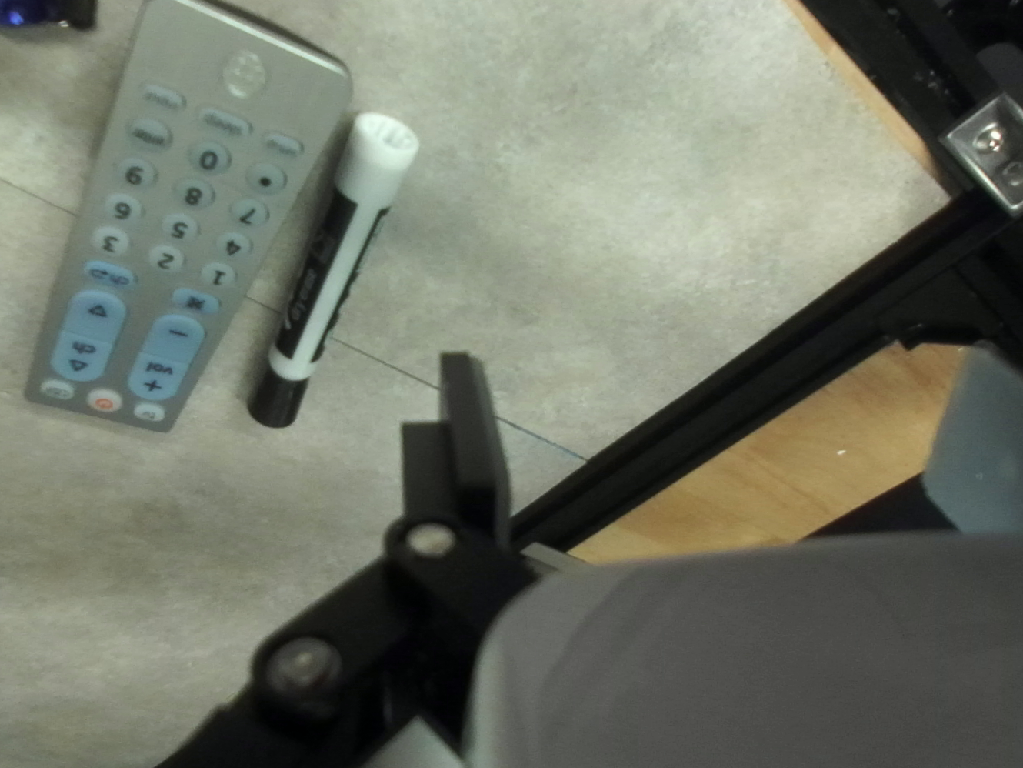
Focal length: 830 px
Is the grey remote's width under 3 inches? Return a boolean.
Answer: True
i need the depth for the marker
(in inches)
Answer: 8.5 inches
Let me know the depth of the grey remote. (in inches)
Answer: 7.4 inches
